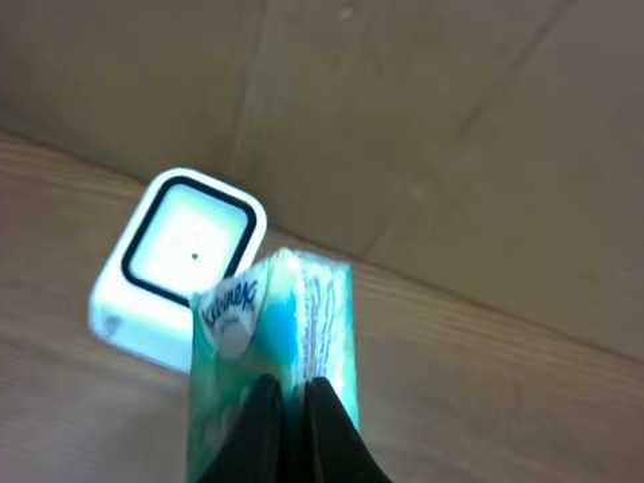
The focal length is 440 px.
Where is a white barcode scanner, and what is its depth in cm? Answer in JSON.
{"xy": [189, 242], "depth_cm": 29.8}
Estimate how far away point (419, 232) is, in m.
0.376
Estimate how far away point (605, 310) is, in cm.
39.9
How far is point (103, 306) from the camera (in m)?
0.295
